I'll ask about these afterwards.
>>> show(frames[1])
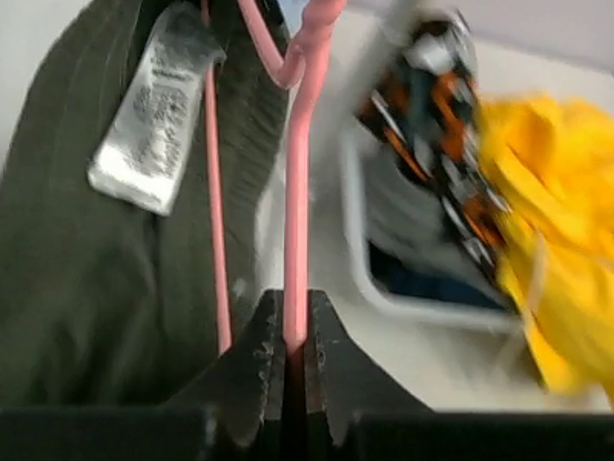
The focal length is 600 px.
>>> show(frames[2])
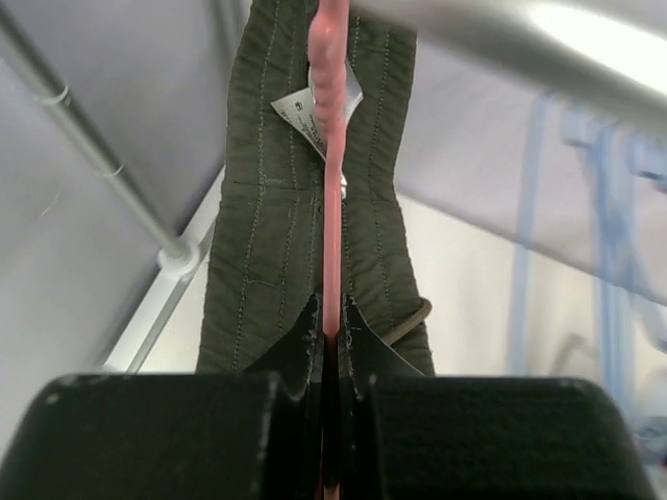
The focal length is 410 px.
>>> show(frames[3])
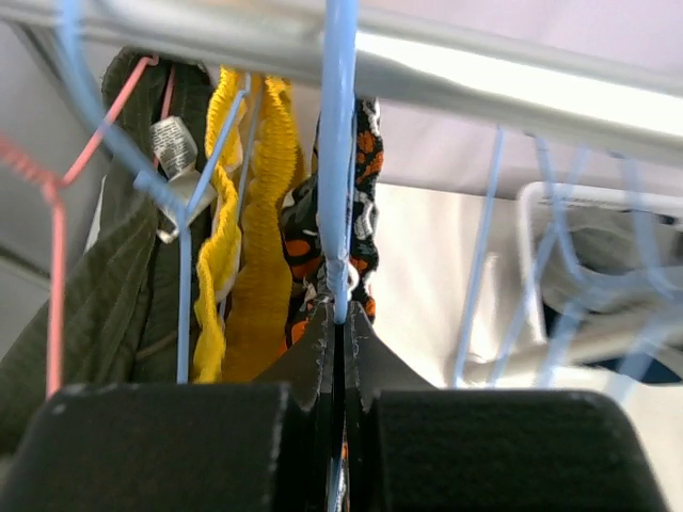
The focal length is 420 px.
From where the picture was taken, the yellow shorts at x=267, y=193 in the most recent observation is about 312 millimetres away.
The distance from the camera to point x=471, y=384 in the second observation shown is 34 millimetres.
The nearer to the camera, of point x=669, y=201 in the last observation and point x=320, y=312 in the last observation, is point x=320, y=312 in the last observation.
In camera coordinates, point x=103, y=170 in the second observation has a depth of 345 millimetres.
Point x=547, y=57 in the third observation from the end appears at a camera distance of 952 millimetres.
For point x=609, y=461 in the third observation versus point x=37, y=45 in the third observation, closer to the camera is point x=609, y=461 in the third observation.
